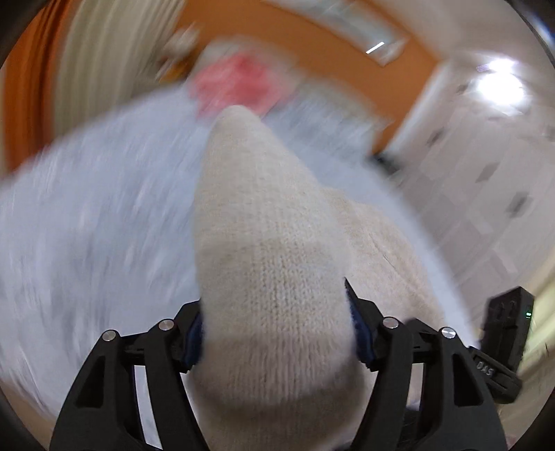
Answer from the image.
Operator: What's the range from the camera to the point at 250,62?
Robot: 126 cm
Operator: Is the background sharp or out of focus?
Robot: Out of focus
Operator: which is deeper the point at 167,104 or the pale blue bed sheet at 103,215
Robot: the point at 167,104
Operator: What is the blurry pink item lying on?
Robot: The pale bluish, bed-like surface
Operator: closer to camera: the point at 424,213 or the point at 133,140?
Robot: the point at 133,140
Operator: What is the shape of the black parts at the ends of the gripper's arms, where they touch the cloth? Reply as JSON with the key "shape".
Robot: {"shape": "curved"}
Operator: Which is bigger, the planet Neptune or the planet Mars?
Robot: Neptune
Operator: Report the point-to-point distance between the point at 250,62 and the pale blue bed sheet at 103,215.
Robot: 155 cm
